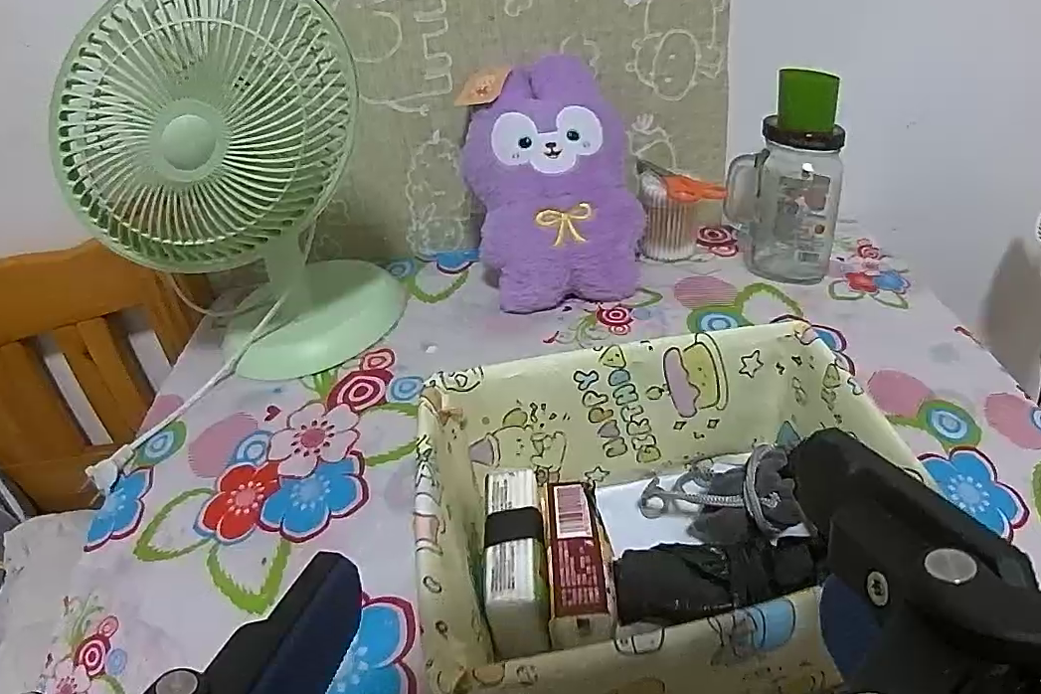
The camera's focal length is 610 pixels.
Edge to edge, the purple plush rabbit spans 4.8 inches.
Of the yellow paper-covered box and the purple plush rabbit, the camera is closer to the yellow paper-covered box.
